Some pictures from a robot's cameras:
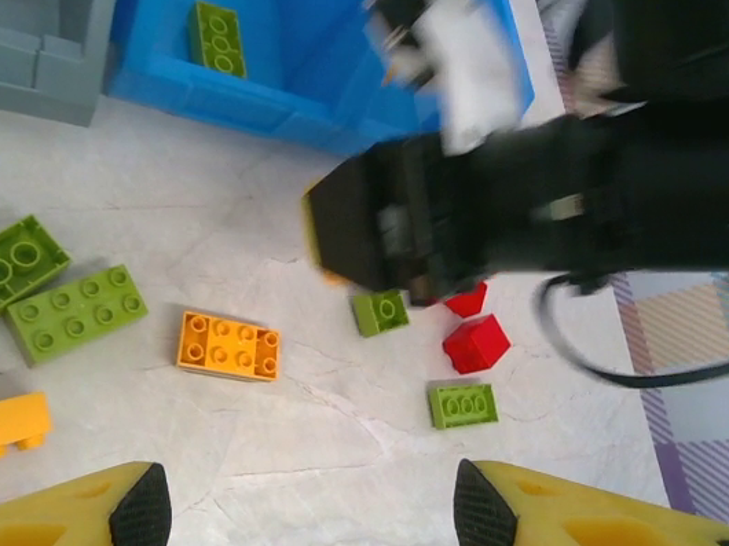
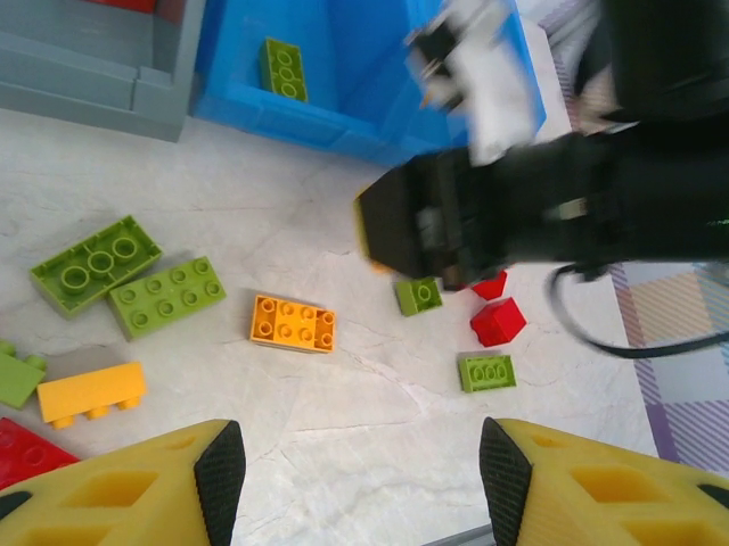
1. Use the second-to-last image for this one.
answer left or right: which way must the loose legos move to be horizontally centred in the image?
right
